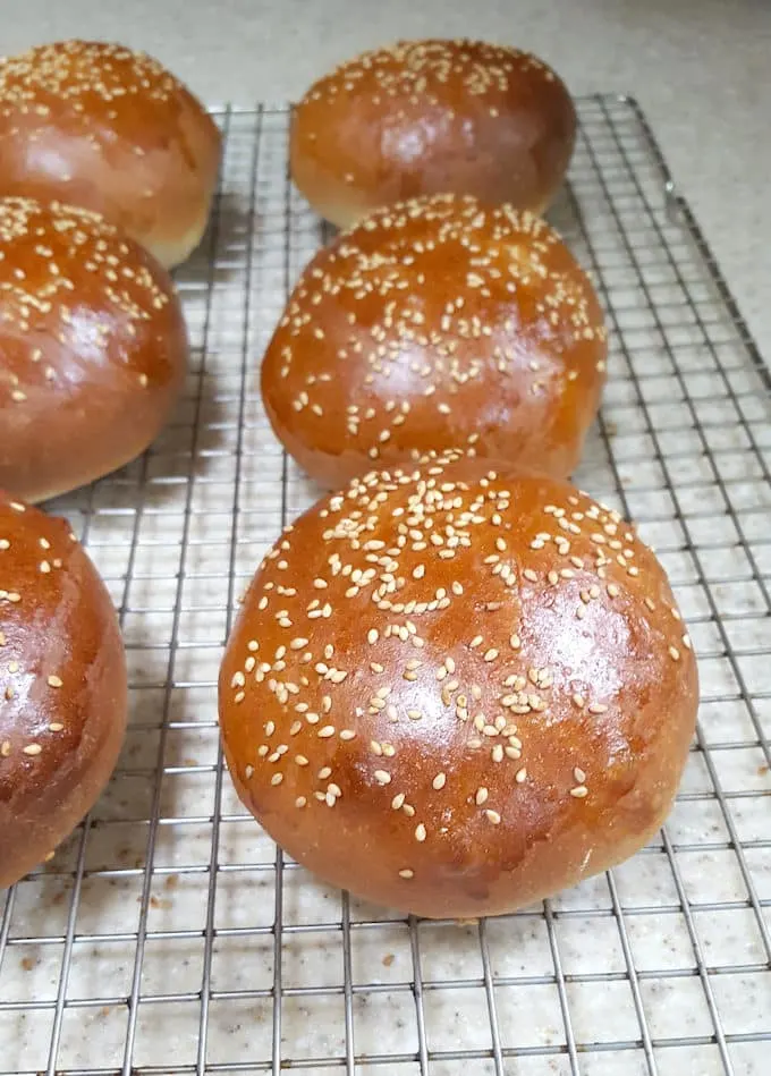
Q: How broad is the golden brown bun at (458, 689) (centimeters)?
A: 10.3 centimeters or so.
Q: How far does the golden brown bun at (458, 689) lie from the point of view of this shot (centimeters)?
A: 32.0 centimeters or so.
